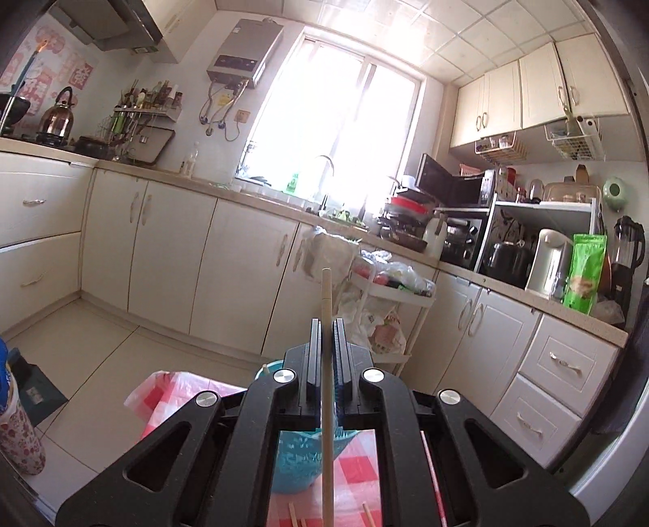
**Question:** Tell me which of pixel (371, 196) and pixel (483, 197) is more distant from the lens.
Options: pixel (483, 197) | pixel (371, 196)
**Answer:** pixel (371, 196)

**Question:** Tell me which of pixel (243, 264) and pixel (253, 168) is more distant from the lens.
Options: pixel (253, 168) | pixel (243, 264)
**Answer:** pixel (253, 168)

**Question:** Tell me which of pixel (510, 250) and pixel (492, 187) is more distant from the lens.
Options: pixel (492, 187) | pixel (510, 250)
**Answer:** pixel (492, 187)

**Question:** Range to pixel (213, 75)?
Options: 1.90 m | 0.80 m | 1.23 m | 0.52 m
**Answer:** 1.23 m

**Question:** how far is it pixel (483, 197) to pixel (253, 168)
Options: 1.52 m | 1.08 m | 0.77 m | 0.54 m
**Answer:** 1.52 m

